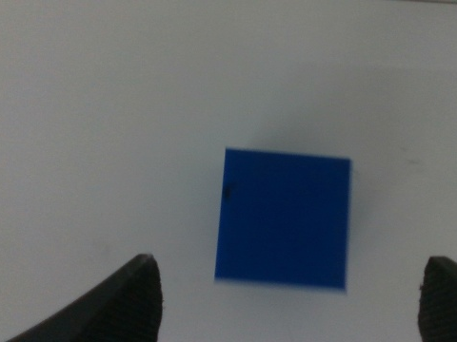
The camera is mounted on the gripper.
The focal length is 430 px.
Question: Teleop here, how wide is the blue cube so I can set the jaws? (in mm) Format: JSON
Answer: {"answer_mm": 50}

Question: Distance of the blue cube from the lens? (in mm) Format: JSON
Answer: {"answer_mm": 165}

